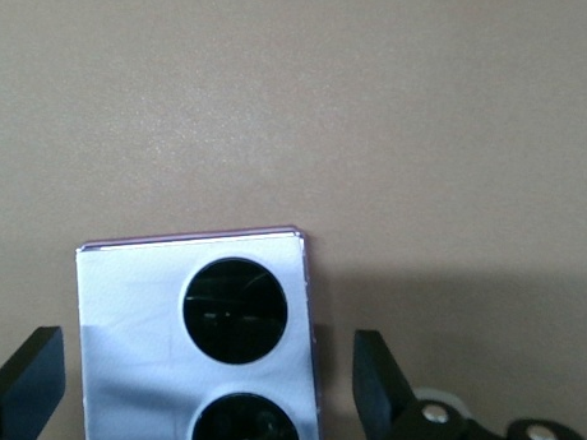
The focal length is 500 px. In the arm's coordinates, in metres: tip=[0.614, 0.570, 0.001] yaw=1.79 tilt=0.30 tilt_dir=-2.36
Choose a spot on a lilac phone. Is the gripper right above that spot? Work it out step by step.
Lilac phone: at (198, 353)
Where the gripper would land: (213, 342)
Error right in the picture ≈ 0.000 m
Error up in the picture ≈ 0.001 m
Picture right, in the arm's axes = (cos(yaw), sin(yaw)) = (cos(1.79), sin(1.79)) = (-0.217, 0.976)
Picture up, in the arm's axes = (-sin(yaw), cos(yaw)) = (-0.976, -0.217)
Move = error right · picture right + error up · picture up = 0.000 · (-0.217, 0.976) + 0.001 · (-0.976, -0.217) = (-0.001, 0.000) m
Target = tip + move = (0.614, 0.570) + (-0.001, 0.000) = (0.613, 0.570) m
Length of the move = √((-0.001)² + 0.000²) = 0.001 m
Lined up (within 0.02 m)? 0.001 < 0.02, so yes
